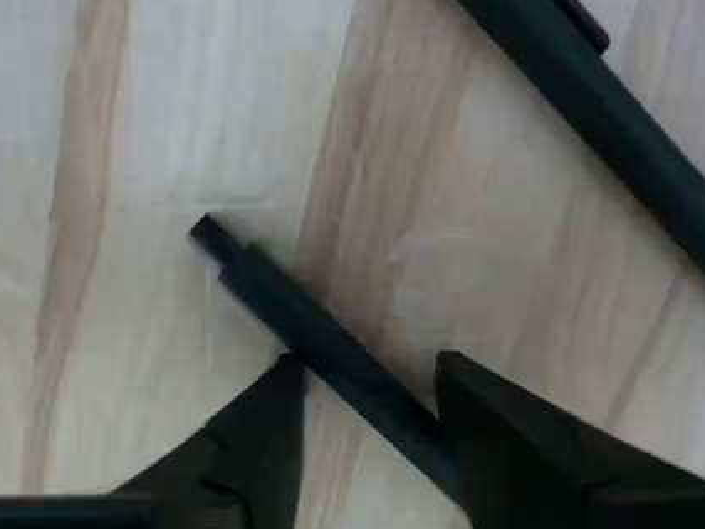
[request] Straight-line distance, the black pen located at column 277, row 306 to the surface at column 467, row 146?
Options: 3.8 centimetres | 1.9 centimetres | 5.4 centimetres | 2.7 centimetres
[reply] 3.8 centimetres
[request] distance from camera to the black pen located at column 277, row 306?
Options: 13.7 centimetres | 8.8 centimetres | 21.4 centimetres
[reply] 8.8 centimetres
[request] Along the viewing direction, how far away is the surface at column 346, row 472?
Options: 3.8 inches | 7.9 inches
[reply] 3.8 inches
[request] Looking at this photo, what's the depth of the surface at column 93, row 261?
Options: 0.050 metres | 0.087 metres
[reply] 0.087 metres
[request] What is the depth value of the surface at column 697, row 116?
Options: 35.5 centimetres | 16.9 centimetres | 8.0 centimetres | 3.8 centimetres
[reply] 8.0 centimetres
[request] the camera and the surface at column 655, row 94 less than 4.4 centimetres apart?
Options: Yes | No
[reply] No
